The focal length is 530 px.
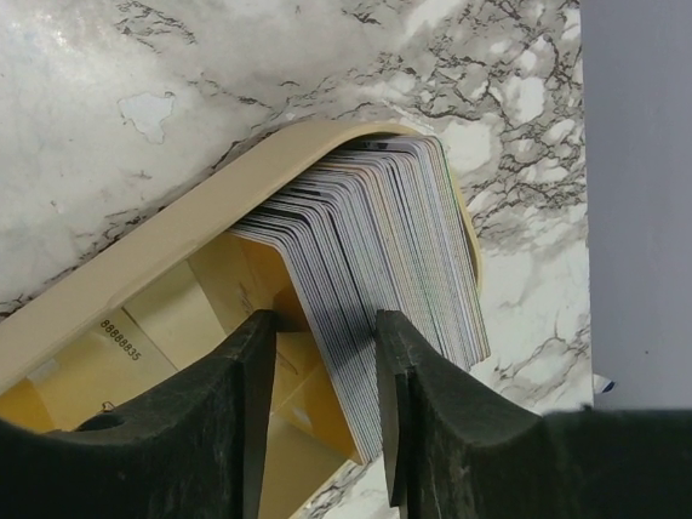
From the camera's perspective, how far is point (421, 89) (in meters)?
0.213

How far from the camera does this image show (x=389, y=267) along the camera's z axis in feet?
0.489

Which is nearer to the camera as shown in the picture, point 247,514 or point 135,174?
point 247,514

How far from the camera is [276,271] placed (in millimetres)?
135

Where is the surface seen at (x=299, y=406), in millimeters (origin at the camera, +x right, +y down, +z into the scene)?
(-15, 48, 172)

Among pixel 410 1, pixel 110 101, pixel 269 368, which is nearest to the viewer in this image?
pixel 269 368

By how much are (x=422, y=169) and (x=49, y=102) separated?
104 millimetres

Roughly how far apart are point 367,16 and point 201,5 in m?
0.062

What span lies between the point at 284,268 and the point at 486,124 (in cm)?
14.9

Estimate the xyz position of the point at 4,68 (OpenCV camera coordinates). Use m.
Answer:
(-0.089, -0.050, 0.136)

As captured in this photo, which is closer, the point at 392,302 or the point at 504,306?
the point at 392,302

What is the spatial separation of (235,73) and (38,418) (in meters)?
0.123

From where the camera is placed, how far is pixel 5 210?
144mm

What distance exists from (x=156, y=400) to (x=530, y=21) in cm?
23.2

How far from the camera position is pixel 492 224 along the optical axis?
260 mm

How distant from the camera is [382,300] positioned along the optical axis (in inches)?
5.90

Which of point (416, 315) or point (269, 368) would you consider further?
point (416, 315)

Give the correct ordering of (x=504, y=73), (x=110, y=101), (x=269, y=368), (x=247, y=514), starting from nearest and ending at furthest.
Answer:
(x=247, y=514) → (x=269, y=368) → (x=110, y=101) → (x=504, y=73)

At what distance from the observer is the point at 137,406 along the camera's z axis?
8.1 cm

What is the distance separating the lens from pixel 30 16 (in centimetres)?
13.6

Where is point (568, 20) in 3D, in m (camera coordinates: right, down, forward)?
(0.109, -0.117, 0.252)

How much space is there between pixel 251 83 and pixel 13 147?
7.2 centimetres

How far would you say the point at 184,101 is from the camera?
16.3cm
